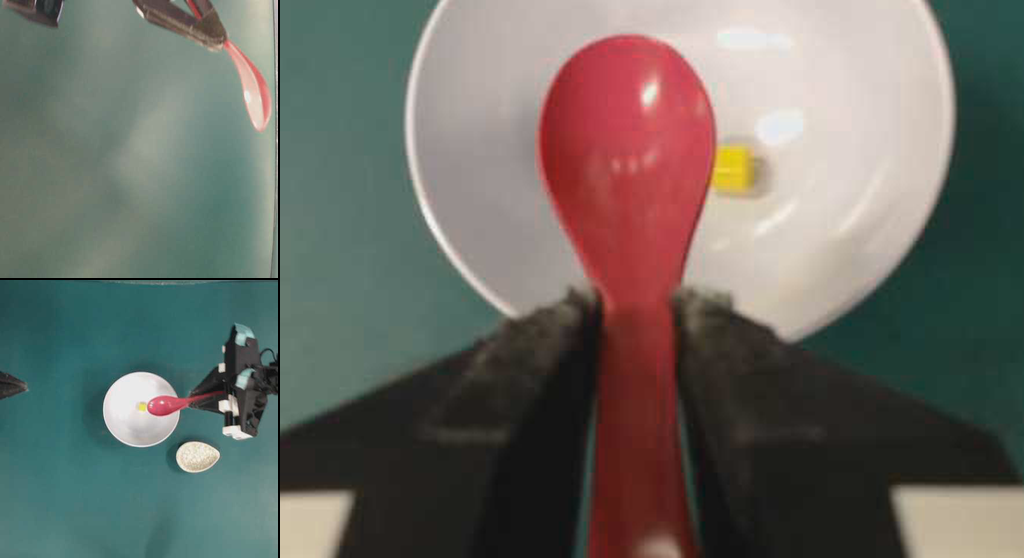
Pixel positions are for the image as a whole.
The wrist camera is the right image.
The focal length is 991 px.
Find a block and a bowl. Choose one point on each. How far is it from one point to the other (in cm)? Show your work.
Block: pixel (735, 170), depth ≈ 31.0 cm
Bowl: pixel (840, 72), depth ≈ 31.8 cm
Offset in the image plane ≈ 4.7 cm
Depth offset = 31.8 - 31.0 = 0.8 cm
Distance = √(offset in the image plane² + depth offset²) = √(4.7² + 0.8²) = 4.8 cm
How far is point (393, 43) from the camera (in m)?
0.36
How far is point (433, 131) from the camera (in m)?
0.29
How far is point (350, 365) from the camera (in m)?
0.32
